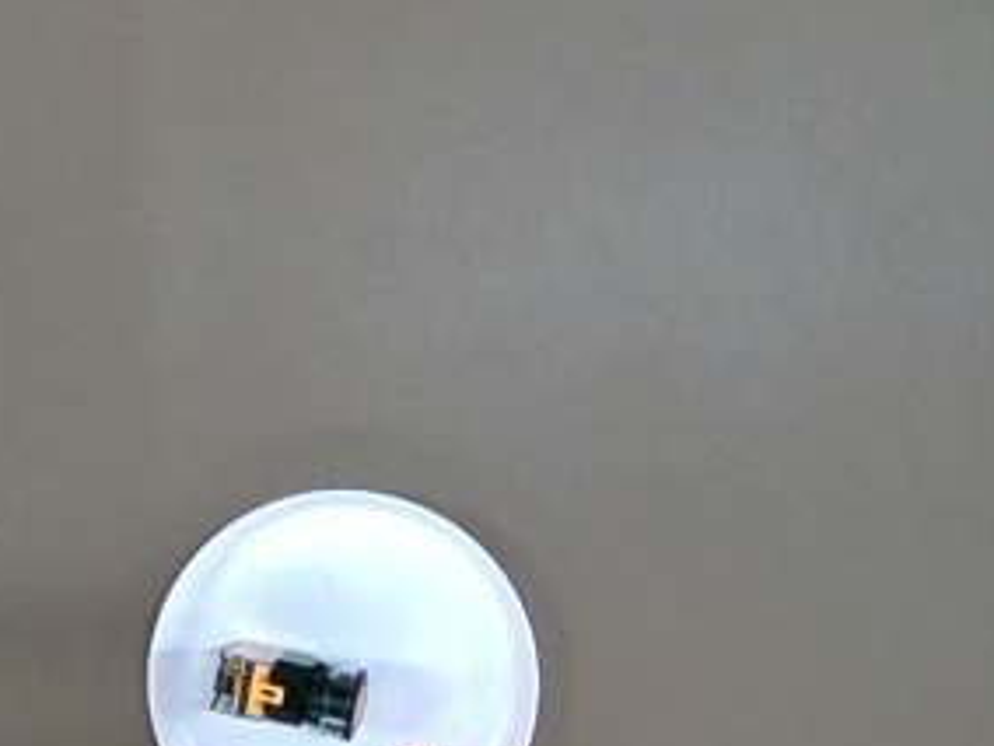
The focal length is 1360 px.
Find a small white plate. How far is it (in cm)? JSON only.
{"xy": [372, 583], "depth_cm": 64.7}
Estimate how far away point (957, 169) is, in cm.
61.7
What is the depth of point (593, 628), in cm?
64.8
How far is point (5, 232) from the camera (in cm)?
63.5
